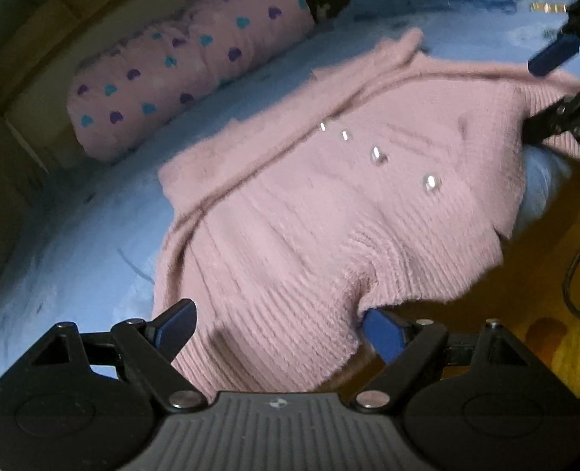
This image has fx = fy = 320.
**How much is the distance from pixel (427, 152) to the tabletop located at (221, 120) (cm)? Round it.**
I'd need a view that shows the tabletop, and this one doesn't.

**What's the depth to the blue bedsheet located at (80, 261) (cm)? Round it.**
Depth: 48 centimeters.

